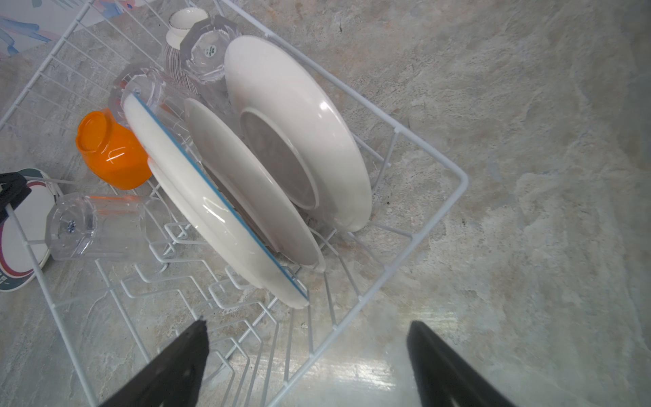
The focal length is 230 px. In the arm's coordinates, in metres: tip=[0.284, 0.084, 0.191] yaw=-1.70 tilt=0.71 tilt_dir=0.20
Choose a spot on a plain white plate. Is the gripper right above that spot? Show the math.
Plain white plate: pixel (297, 133)
Going straight down, the gripper lands at: (346, 281)
Offset right in the picture ≈ -0.012 m
Offset up in the picture ≈ 0.096 m
Picture right, in the arm's axes = (cos(yaw), sin(yaw)) = (cos(-1.70), sin(-1.70)) = (-0.129, -0.992)
Picture up, in the arm's axes = (-sin(yaw), cos(yaw)) = (0.992, -0.129)
Move = offset right × picture right + offset up × picture up = -0.012 × (-0.129, -0.992) + 0.096 × (0.992, -0.129) = (0.097, 0.000) m
Goal = tip + move = (0.284, 0.084) + (0.097, 0.000) = (0.381, 0.084) m
Length of the move = √(0.097² + 0.000²) = 0.097 m
Lined up (within 0.02 m)? 0.097 ≥ 0.02, so no
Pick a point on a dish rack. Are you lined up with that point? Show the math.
Dish rack: pixel (270, 341)
Going straight down, the gripper lands at: (346, 281)
Offset right in the picture ≈ -0.094 m
Offset up in the picture ≈ -0.068 m
Picture right, in the arm's axes = (cos(yaw), sin(yaw)) = (cos(-1.70), sin(-1.70)) = (-0.129, -0.992)
Picture up, in the arm's axes = (-sin(yaw), cos(yaw)) = (0.992, -0.129)
Move = offset right × picture right + offset up × picture up = -0.094 × (-0.129, -0.992) + (-0.068) × (0.992, -0.129) = (-0.055, 0.102) m
Goal = tip + move = (0.284, 0.084) + (-0.055, 0.102) = (0.229, 0.186) m
Length of the move = √((-0.055)² + 0.102²) = 0.116 m
Lined up (within 0.02 m)? 0.116 ≥ 0.02, so no
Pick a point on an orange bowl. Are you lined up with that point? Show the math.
Orange bowl: pixel (114, 154)
Going straight down, the gripper lands at: (346, 281)
Offset right in the picture ≈ -0.241 m
Offset up in the picture ≈ 0.131 m
Picture right, in the arm's axes = (cos(yaw), sin(yaw)) = (cos(-1.70), sin(-1.70)) = (-0.129, -0.992)
Picture up, in the arm's axes = (-sin(yaw), cos(yaw)) = (0.992, -0.129)
Move = offset right × picture right + offset up × picture up = -0.241 × (-0.129, -0.992) + 0.131 × (0.992, -0.129) = (0.161, 0.222) m
Goal = tip + move = (0.284, 0.084) + (0.161, 0.222) = (0.445, 0.306) m
Length of the move = √(0.161² + 0.222²) = 0.274 m
Lined up (within 0.02 m)? 0.274 ≥ 0.02, so no
